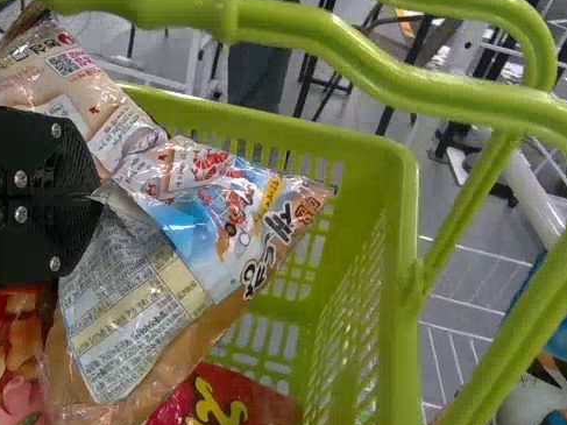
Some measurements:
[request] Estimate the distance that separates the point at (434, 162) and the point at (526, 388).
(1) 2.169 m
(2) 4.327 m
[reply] 1
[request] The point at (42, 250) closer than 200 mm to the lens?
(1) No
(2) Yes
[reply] 2
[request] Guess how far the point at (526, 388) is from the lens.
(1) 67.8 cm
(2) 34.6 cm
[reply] 2
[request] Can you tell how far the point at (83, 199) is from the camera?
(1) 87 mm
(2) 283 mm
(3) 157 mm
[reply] 3
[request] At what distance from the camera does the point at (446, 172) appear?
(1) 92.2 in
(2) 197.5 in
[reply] 1
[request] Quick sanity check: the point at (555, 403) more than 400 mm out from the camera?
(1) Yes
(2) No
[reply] 2
